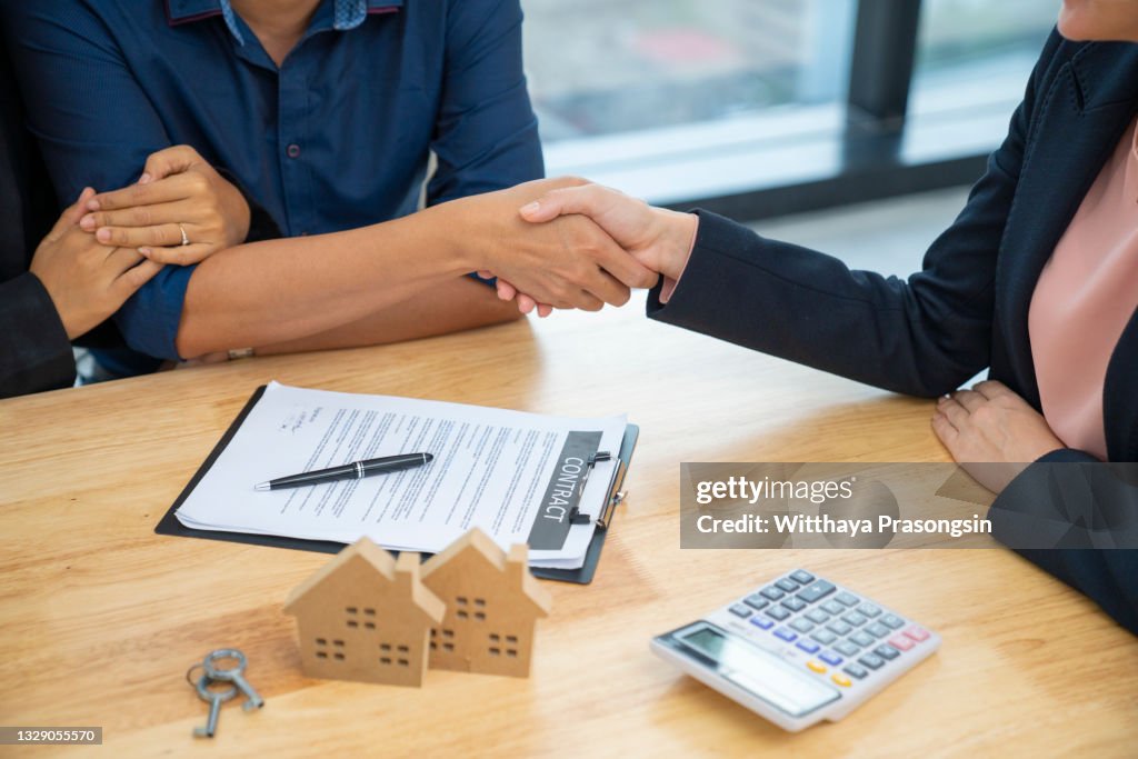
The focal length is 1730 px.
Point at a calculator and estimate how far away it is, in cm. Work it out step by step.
Position in the image: (798, 649)
Endpoints: (655, 651), (939, 647)
Apparent size = √((939 - 655)² + (651 - 647)²) = 284 px
True size ≈ 17.3 cm
Depth = focal length · true size / apparent size = 1730 · 17.3 / 284 = 105.4 cm
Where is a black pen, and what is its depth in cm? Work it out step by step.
Position in the image: (349, 471)
Endpoints: (256, 487), (433, 458)
Apparent size = √((433 - 256)² + (487 - 458)²) = 179 px
True size ≈ 12.7 cm
Depth = focal length · true size / apparent size = 1730 · 12.7 / 179 = 122.7 cm
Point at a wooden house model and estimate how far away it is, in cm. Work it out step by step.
Position in the image: (366, 617)
Endpoints: (285, 610), (439, 622)
Apparent size = √((439 - 285)² + (622 - 610)²) = 154 px
True size ≈ 9.2 cm
Depth = focal length · true size / apparent size = 1730 · 9.2 / 154 = 103.4 cm
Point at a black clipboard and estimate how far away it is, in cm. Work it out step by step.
Position in the image: (331, 546)
Endpoints: (175, 501), (611, 518)
Apparent size = √((611 - 175)² + (518 - 501)²) = 436 px
True size ≈ 29.7 cm
Depth = focal length · true size / apparent size = 1730 · 29.7 / 436 = 117.8 cm
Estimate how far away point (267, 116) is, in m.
1.552
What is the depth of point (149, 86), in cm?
147.2
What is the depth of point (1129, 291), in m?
1.235
